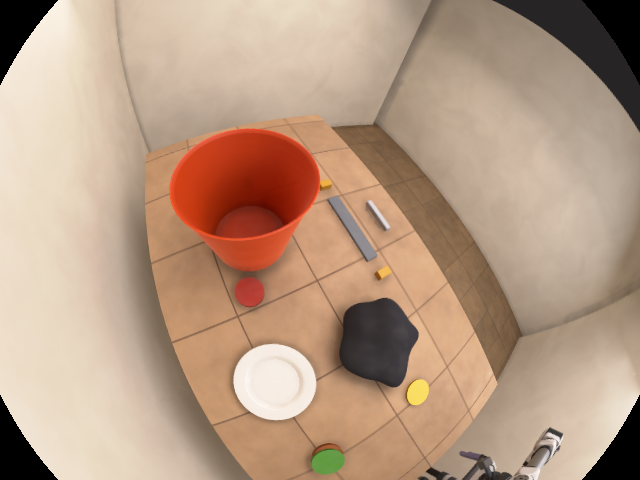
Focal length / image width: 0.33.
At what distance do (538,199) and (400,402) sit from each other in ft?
7.14

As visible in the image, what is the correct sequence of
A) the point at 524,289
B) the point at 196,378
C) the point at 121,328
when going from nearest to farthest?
the point at 196,378 → the point at 121,328 → the point at 524,289

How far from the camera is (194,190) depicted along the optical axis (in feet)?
1.54

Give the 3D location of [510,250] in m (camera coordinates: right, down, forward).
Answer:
(2.086, 0.115, 1.687)

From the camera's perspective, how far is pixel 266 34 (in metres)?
1.08

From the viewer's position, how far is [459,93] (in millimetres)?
1549

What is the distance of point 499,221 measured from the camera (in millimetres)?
1734

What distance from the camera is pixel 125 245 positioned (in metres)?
0.70

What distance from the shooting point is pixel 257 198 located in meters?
0.68

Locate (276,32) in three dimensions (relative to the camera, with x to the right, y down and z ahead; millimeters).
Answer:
(-344, -1642, 1100)

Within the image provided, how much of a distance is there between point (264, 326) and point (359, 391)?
1.108ft

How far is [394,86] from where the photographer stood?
7.204ft

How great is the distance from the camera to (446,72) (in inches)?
60.28

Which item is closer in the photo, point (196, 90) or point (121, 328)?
point (121, 328)

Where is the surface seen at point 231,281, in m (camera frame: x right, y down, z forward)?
(-0.259, 0.122, 0.583)

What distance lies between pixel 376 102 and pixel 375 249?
2.49 m

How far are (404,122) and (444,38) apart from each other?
4.184 feet

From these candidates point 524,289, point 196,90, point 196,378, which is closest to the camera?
point 196,378

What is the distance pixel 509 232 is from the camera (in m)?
1.65

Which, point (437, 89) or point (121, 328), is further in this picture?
point (437, 89)

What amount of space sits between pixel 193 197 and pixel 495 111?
97.64 inches

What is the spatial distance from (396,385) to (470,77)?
2.60 meters

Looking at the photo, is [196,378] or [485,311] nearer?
[196,378]
